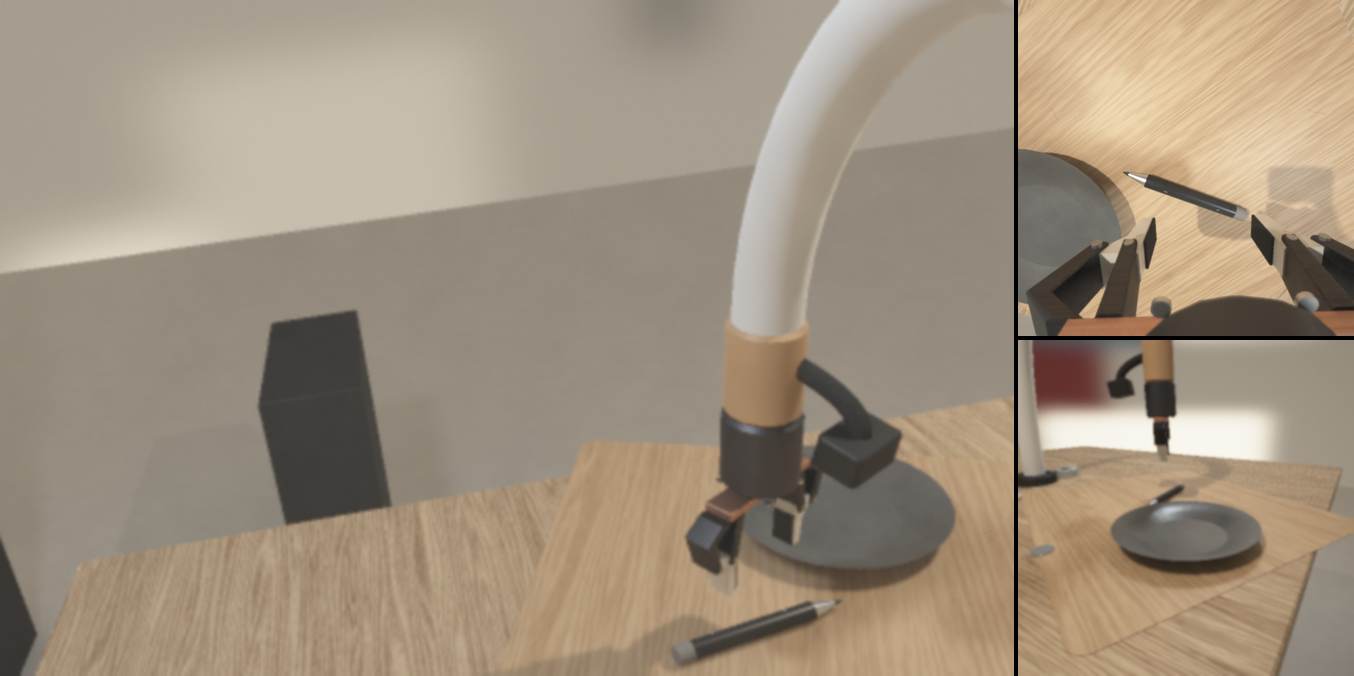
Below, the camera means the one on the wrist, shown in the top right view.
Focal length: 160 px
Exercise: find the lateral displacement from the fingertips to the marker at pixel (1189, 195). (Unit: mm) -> 7 left
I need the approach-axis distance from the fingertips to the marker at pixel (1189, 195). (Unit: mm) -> 61
